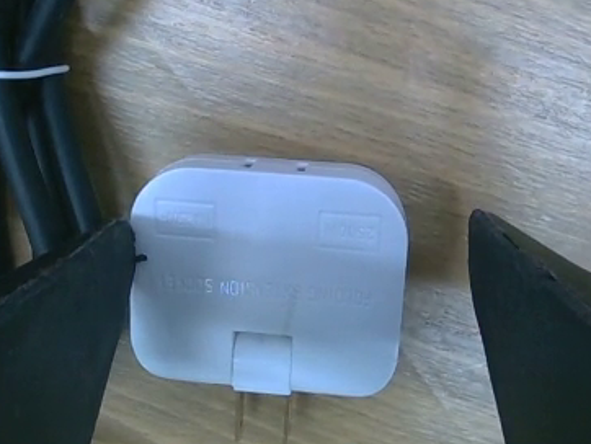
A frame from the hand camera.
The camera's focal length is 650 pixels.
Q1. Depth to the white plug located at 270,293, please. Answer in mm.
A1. About 147 millimetres

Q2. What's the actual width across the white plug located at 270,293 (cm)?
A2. About 6 centimetres

